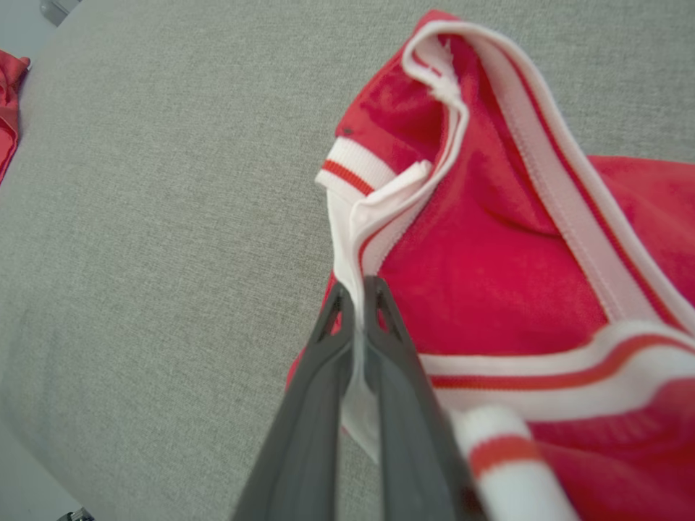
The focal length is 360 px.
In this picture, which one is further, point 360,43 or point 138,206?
point 138,206

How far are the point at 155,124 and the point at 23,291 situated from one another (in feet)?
0.543

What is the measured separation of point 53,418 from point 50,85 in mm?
327

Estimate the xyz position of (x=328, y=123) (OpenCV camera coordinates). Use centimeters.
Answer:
(-1.1, -7.9, 20.4)

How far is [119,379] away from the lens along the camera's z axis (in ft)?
0.693

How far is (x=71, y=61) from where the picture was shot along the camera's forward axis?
352 mm

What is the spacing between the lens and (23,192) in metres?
0.301

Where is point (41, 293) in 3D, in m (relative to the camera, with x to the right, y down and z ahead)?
(-0.227, 0.025, 0.257)

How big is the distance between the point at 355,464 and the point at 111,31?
1.436 ft

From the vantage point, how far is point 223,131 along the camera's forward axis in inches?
9.11

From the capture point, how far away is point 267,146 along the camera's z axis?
214 millimetres

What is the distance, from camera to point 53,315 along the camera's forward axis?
0.808 ft

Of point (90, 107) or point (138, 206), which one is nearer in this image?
point (138, 206)

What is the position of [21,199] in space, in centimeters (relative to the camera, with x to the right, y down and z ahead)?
(-28.4, -5.3, 29.9)

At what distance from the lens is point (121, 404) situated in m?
0.208

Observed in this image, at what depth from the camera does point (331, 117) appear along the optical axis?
0.205m

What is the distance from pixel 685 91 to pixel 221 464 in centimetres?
27.7

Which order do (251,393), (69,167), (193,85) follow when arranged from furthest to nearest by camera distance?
(69,167), (193,85), (251,393)

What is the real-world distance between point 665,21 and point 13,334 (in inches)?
17.93

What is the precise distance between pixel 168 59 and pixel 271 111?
0.436 ft

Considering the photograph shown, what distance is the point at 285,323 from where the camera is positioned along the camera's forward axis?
178 mm

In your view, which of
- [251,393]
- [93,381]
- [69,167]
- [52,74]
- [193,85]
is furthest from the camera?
[52,74]

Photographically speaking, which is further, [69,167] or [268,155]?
[69,167]
